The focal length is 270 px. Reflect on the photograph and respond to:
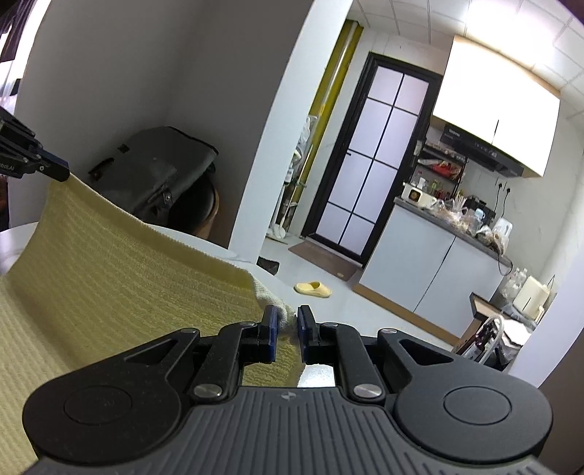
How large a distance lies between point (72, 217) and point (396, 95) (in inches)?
99.83

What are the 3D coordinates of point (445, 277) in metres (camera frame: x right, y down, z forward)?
(1.096, 0.209, 1.669)

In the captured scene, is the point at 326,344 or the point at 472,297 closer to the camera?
the point at 326,344

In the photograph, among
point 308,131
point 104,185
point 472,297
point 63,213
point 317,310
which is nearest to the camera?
point 63,213

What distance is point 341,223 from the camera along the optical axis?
99.63 inches

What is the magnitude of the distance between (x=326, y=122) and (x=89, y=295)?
251.2 centimetres

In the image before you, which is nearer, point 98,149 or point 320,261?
point 98,149

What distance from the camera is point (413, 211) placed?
1683mm

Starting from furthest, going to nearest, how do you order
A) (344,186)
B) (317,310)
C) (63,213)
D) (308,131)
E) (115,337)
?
1. (344,186)
2. (308,131)
3. (317,310)
4. (63,213)
5. (115,337)

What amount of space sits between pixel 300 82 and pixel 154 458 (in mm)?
945

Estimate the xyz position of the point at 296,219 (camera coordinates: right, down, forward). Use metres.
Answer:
(0.066, -0.280, 2.679)

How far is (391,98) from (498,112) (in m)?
0.996

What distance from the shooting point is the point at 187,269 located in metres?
0.174

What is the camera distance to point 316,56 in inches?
29.98

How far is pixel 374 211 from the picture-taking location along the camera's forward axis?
235.4cm

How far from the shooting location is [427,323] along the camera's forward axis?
5.879 ft

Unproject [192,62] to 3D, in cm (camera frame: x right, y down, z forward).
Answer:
(-36.5, -69.2, 79.6)

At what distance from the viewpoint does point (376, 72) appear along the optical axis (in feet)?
6.682

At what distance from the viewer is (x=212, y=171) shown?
0.830 metres

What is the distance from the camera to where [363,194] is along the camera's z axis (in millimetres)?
2371

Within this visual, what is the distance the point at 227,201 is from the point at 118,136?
48.6 centimetres

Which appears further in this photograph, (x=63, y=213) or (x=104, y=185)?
(x=104, y=185)

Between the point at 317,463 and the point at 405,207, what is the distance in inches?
73.79
